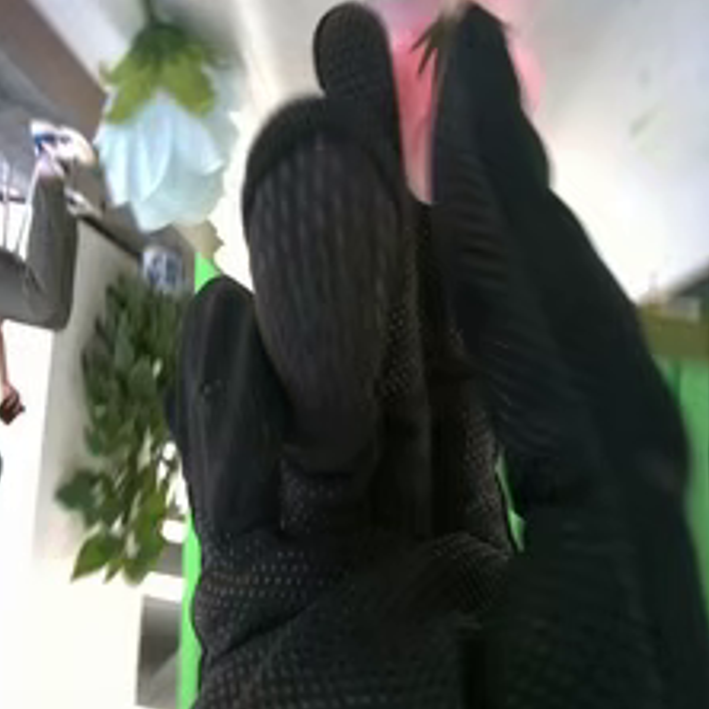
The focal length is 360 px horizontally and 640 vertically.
[INFO] distance camera to the pale blue flower @ (164, 154) (metres): 0.11
[INFO] the spot at pixel (68, 589) depth value (metres): 2.50
[INFO] range delta the spot at pixel (142, 388) minus the spot at pixel (669, 205) (metres): 2.51
[INFO] distance camera to the spot at pixel (103, 614) (metres): 2.68
[INFO] camera range to the spot at pixel (138, 282) (metres): 2.73
[INFO] the spot at pixel (164, 257) distance to camera (metres): 2.74
[INFO] the spot at pixel (27, 474) depth (metres): 2.28
